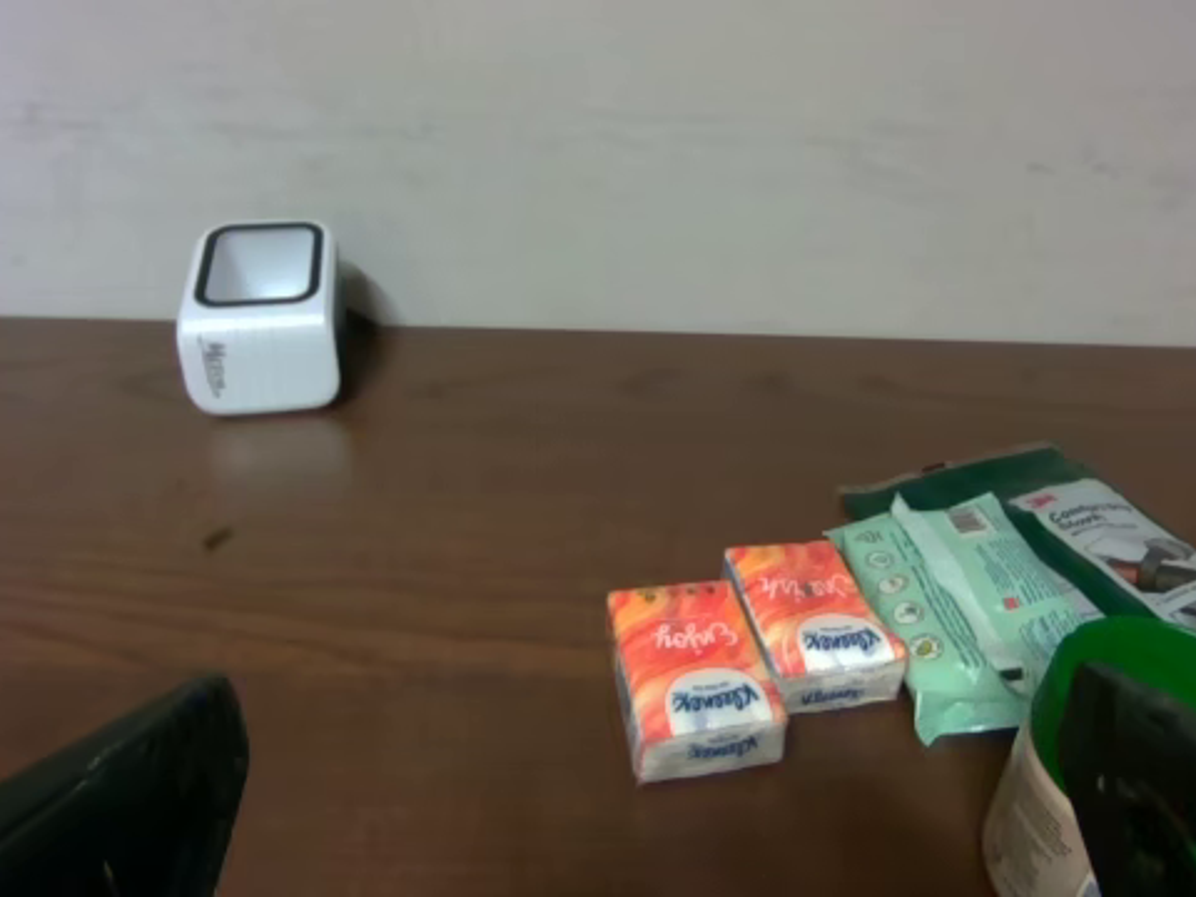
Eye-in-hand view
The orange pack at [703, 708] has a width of 5cm.
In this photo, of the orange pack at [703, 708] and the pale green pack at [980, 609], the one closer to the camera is the orange pack.
